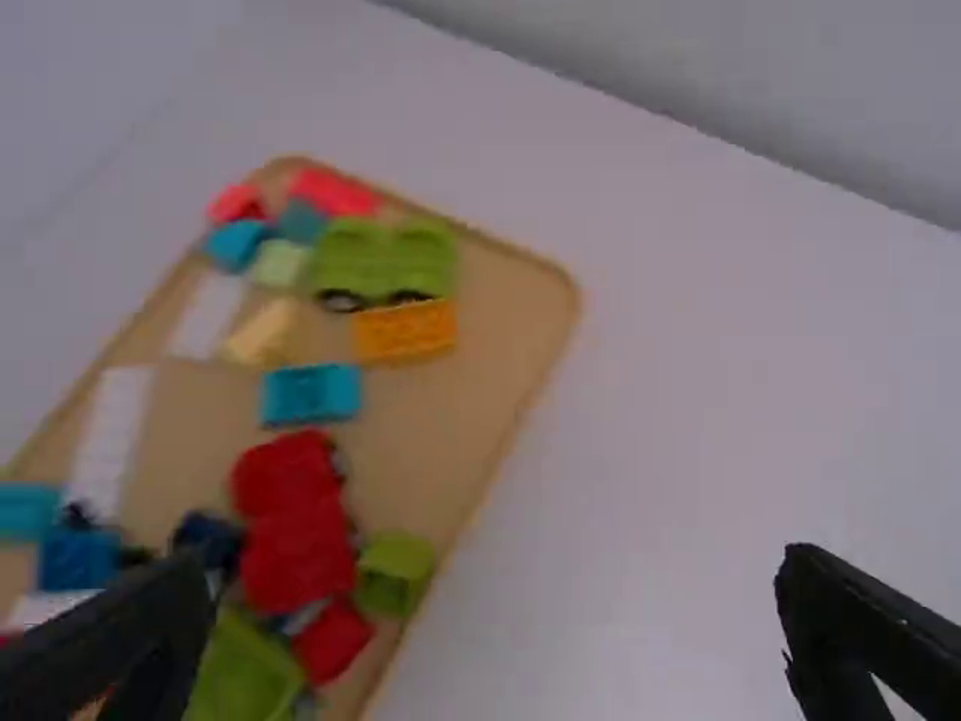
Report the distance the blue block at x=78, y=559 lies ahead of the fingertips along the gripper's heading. 17 centimeters
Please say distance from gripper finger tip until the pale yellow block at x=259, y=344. 30 centimeters
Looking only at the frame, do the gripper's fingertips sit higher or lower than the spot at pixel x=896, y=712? higher
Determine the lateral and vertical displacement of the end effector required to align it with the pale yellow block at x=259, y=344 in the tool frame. left by 14 centimeters, down by 7 centimeters
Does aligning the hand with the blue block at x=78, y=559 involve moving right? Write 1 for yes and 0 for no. 0
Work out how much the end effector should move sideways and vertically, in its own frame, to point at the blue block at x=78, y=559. left by 23 centimeters, down by 16 centimeters
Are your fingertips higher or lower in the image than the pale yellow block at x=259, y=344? lower
